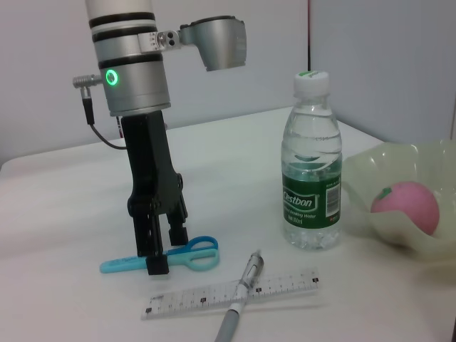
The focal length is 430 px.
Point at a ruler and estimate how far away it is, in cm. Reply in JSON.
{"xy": [216, 296], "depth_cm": 38.7}
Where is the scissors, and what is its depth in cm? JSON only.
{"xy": [182, 256], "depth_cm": 44.5}
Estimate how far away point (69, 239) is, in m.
0.508
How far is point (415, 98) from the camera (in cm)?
63.1
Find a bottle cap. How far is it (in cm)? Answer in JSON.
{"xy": [311, 83], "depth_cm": 38.8}
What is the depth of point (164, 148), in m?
0.402
